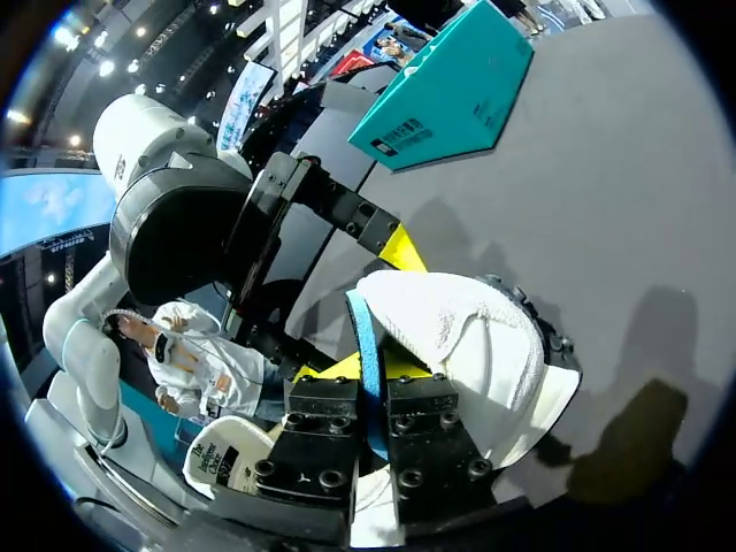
Operator: Can you tell how far the surface at (x=398, y=181) is from the camera in cm? Answer in JSON.
Robot: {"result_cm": 52.7}
Operator: I want to know how far the surface at (x=362, y=165) is from the camera. Measure in cm. Answer in JSON.
Robot: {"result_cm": 248.0}
Operator: Can you tell if the surface at (x=523, y=234) is closer to the camera than the surface at (x=360, y=102)? Answer in JSON.
Robot: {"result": true}
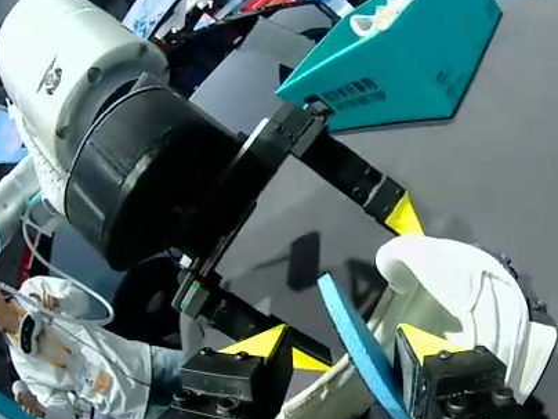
Operator: Can you tell how far the surface at (x=399, y=168) is from the camera in cm? Answer in JSON.
Robot: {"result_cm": 34.5}
Operator: I want to know how far the surface at (x=149, y=376) is from the camera. Measure in cm. Answer in JSON.
Robot: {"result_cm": 97.7}
Operator: Can you tell if the surface at (x=281, y=234) is closer to the camera than the surface at (x=457, y=7)? Answer in JSON.
Robot: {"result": false}
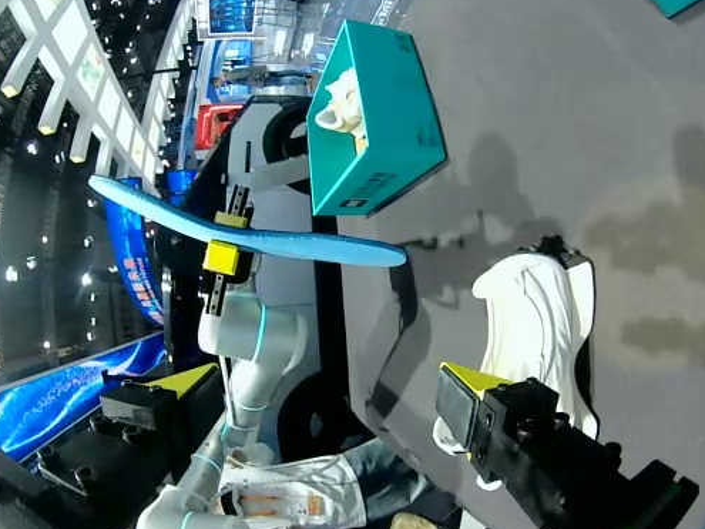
Operator: Can you tell how far the surface at (x=443, y=40) is from the camera in cm? Answer in JSON.
Robot: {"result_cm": 39.3}
Operator: I want to know how far the surface at (x=369, y=448) is from the camera. Measure in cm. Answer in JSON.
Robot: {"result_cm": 121.1}
Operator: Can you tell if the surface at (x=190, y=72) is closer to the camera than the surface at (x=534, y=347)? Answer in JSON.
Robot: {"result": false}
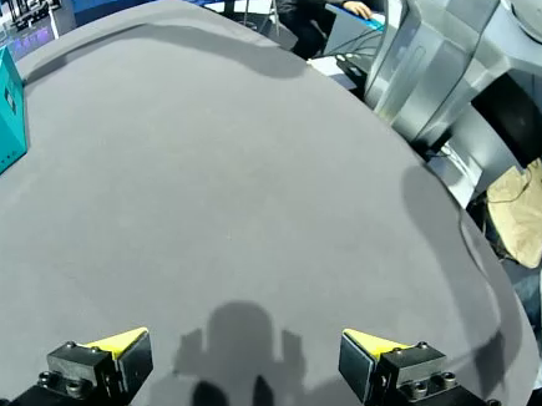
Operator: Can you tell how far the surface at (x=244, y=145) is from the camera in cm? Answer in JSON.
Robot: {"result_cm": 38.4}
Operator: I want to know how far the surface at (x=317, y=136) is from the camera. Measure in cm. Answer in JSON.
Robot: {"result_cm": 42.2}
Operator: Can you tell if the surface at (x=229, y=151) is closer to the camera than the surface at (x=444, y=64)? Answer in JSON.
Robot: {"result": true}
